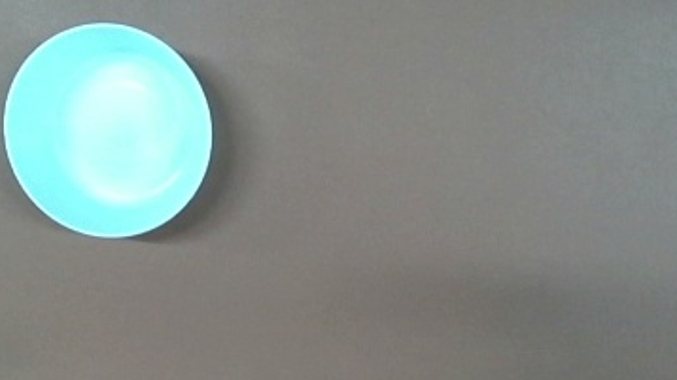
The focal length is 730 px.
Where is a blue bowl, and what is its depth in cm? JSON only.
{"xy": [106, 112], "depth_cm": 45.3}
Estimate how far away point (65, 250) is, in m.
0.479
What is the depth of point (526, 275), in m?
0.469
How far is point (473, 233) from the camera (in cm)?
46.4
